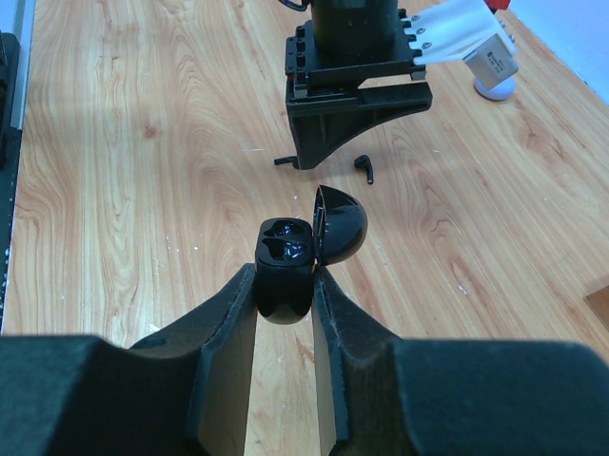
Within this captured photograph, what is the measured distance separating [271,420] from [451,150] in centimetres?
33.0

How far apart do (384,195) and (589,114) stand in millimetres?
344

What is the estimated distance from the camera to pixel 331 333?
0.081 meters

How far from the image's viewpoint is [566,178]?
0.414 m

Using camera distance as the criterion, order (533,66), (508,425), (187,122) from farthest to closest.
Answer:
(533,66)
(187,122)
(508,425)

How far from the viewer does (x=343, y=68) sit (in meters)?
0.242

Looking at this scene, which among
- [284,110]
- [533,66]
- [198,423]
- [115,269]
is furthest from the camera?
[533,66]

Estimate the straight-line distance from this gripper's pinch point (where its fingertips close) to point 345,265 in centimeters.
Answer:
17.6

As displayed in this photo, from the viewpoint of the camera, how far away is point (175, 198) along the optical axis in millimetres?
333

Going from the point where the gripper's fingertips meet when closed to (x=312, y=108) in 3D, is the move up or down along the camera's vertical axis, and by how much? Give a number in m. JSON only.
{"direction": "up", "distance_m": 0.100}

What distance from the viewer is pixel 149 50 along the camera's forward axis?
0.441m

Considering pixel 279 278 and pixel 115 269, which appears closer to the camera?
pixel 279 278

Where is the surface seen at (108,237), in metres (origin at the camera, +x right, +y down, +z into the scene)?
(-0.160, 0.010, 0.304)

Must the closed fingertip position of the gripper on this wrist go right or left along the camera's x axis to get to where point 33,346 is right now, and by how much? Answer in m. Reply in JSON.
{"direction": "left", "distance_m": 0.018}

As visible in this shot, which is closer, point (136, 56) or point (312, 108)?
point (312, 108)

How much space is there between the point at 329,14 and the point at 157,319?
241 mm

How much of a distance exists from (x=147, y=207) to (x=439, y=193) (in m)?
0.282

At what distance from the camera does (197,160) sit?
0.360 m

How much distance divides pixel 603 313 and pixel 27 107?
57.3cm

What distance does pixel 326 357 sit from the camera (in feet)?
0.251

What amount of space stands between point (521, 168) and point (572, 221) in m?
0.076

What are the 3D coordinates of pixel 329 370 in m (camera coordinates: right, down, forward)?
(0.005, 0.027, 0.069)

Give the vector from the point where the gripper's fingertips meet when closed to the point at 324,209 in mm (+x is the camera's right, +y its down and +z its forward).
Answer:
(14, -25, -16)

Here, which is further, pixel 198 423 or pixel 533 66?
pixel 533 66

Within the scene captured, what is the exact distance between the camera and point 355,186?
367mm

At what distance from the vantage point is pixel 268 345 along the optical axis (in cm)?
27.4

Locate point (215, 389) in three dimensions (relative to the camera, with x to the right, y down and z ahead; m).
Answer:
(-0.017, 0.032, 0.071)
